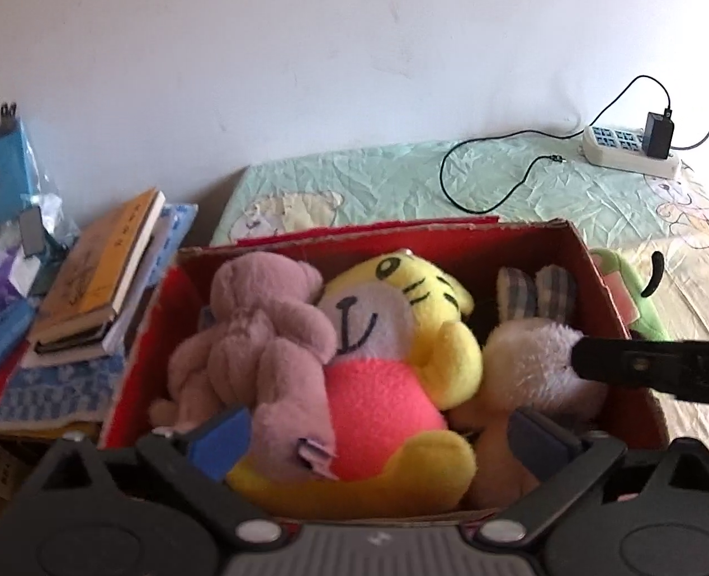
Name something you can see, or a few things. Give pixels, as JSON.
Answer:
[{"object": "red box", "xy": [610, 295]}]

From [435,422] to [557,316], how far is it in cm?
11.2

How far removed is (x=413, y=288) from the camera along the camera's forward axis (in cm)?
22.7

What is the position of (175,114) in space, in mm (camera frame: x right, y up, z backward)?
(-299, 287, -603)

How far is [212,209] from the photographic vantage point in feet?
2.399

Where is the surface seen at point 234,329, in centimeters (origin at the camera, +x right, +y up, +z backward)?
(-6.5, -2.1, -21.7)

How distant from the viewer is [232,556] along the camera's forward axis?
5.3cm

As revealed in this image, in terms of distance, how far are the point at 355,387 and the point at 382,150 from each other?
1.691 ft

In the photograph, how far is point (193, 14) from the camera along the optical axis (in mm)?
489

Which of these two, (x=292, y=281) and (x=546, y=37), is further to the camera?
(x=546, y=37)

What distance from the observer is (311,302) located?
0.829ft

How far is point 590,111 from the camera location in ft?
1.931

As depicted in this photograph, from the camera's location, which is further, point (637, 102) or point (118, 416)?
point (637, 102)

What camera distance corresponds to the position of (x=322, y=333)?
21.3cm

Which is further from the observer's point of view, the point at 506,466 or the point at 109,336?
the point at 109,336

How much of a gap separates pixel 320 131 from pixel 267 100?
100 mm

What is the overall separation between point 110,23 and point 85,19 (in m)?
0.055

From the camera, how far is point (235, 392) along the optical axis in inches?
7.72
